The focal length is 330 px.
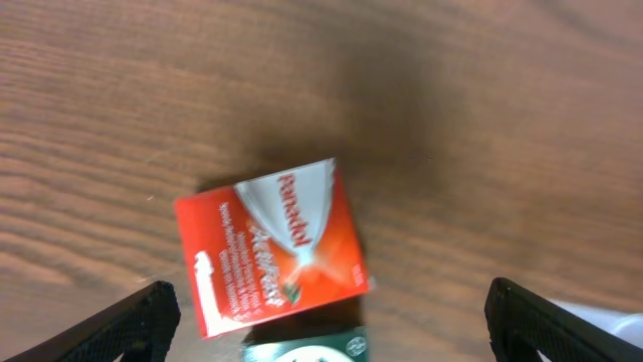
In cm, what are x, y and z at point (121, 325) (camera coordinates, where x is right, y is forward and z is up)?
(-4.4, 6.9, -3.1)

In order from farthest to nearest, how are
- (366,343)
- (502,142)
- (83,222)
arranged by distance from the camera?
(502,142) > (83,222) > (366,343)

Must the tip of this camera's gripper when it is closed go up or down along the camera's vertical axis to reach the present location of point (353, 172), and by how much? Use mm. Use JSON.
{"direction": "up", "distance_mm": 40}

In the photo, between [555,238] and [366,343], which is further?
[555,238]

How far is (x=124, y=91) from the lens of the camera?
0.210 m

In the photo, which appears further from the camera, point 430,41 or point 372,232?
point 430,41

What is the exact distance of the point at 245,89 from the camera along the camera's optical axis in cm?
21.5

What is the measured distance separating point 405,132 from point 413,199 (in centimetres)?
4.5

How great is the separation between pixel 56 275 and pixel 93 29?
0.523ft

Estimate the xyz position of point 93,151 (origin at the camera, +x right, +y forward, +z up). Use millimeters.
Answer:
(-144, 201, 19)

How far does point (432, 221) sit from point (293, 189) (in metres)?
0.092

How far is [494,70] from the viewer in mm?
230

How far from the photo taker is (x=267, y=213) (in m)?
0.172

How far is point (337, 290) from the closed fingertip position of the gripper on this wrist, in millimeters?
76

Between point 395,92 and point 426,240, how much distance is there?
10.1 cm

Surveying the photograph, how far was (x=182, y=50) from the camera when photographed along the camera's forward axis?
0.218 metres

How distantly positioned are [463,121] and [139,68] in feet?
0.720

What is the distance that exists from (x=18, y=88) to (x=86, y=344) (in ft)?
0.751

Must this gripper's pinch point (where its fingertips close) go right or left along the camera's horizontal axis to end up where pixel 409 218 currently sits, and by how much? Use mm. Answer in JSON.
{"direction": "right", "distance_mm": 53}

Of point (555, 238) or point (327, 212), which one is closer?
point (327, 212)

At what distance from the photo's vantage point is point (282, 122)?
0.212 m

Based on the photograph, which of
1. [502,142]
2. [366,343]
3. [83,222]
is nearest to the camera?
[366,343]

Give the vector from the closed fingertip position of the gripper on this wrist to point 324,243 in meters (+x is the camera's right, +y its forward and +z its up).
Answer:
(0.000, 0.075, 0.002)

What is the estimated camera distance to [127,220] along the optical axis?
0.637ft

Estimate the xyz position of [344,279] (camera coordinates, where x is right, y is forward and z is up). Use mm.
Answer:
(10, 169, -50)

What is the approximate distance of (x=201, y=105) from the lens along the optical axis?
0.211 metres

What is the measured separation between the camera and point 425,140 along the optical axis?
21.6 cm
